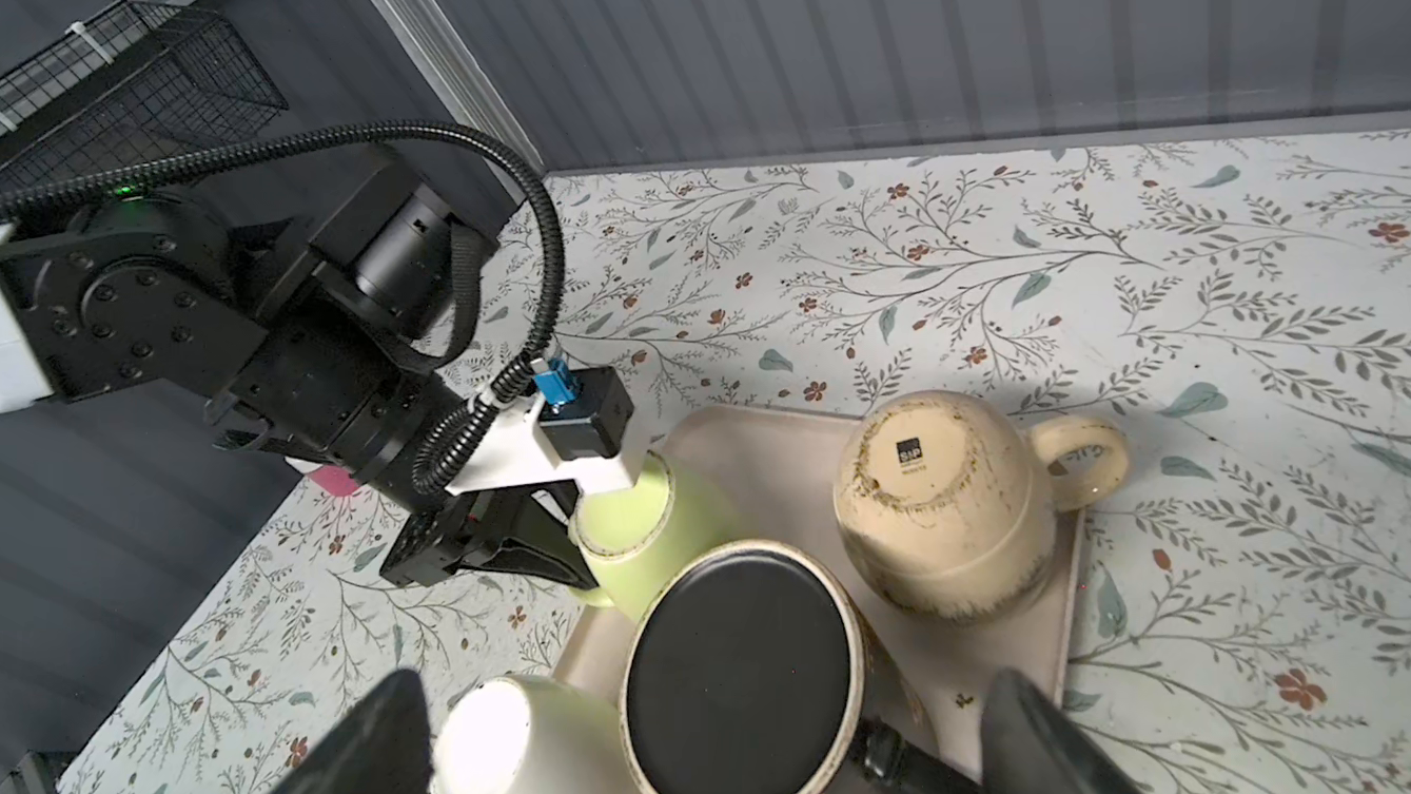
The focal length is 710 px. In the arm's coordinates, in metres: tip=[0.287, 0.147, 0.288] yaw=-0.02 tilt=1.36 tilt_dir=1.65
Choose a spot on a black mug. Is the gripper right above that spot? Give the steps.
Black mug: at (780, 742)
Spot straight below the gripper: below the image
Offset right in the image: about -0.045 m
Offset up in the image: about 0.056 m
Image right, in the arm's axes = (cos(yaw), sin(yaw)) = (cos(-0.02), sin(-0.02)) = (1.000, -0.020)
Image up, in the arm's axes = (-sin(yaw), cos(yaw)) = (0.020, 1.000)
Move = offset right * image right + offset up * image up = -0.045 * (1.000, -0.020) + 0.056 * (0.020, 1.000) = (-0.044, 0.057) m
New position = tip + move = (0.287, 0.147) + (-0.044, 0.057) = (0.243, 0.204) m
Length of the move = sqrt((-0.044)^2 + 0.057^2) = 0.072 m
Lined up (within 0.02 m)? 0.072 >= 0.02, so no
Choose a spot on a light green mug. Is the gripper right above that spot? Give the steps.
Light green mug: at (640, 531)
Spot straight below the gripper: below the image
Offset right in the image: about -0.111 m
Offset up in the image: about 0.154 m
Image right, in the arm's axes = (cos(yaw), sin(yaw)) = (cos(-0.02), sin(-0.02)) = (1.000, -0.020)
Image up, in the arm's axes = (-sin(yaw), cos(yaw)) = (0.020, 1.000)
Move = offset right * image right + offset up * image up = -0.111 * (1.000, -0.020) + 0.154 * (0.020, 1.000) = (-0.108, 0.156) m
New position = tip + move = (0.287, 0.147) + (-0.108, 0.156) = (0.179, 0.303) m
Length of the move = sqrt((-0.108)^2 + 0.156^2) = 0.190 m
Lined up (within 0.02 m)? 0.190 >= 0.02, so no
